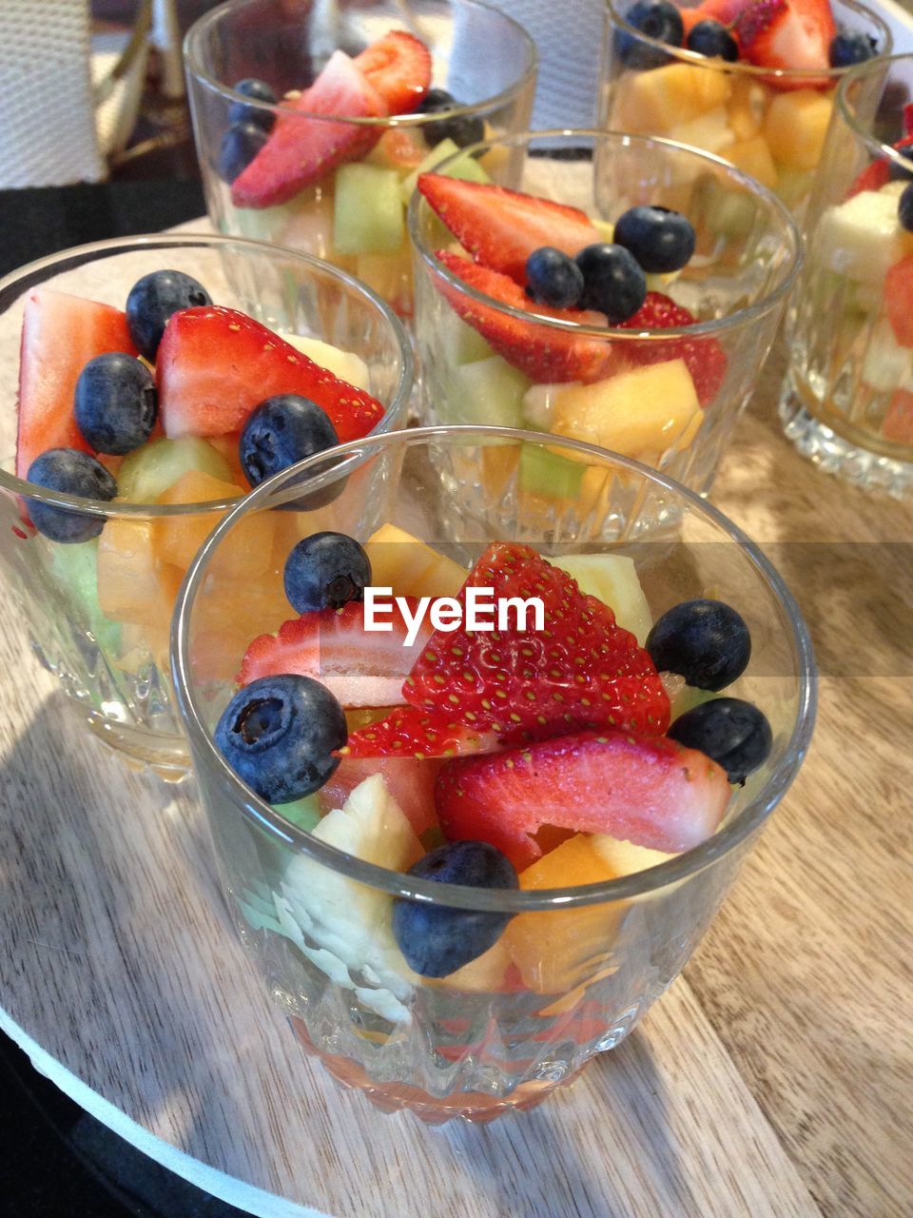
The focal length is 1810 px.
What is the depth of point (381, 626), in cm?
26.7
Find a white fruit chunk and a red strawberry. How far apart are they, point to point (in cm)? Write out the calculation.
White fruit chunk: pixel (353, 905), depth: about 22.8 cm
Red strawberry: pixel (583, 793), depth: about 23.8 cm
Gap in the image plane: about 3.2 cm
Depth gap = 23.8 - 22.8 = 1.0 cm
Total distance = sqrt(gap in the image plane^2 + depth gap^2) = sqrt(3.2^2 + 1.0^2) = 3.4 cm
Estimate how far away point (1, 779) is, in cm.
32.2
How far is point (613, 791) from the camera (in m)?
0.237
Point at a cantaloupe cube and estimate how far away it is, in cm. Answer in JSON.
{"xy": [564, 930], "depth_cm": 22.7}
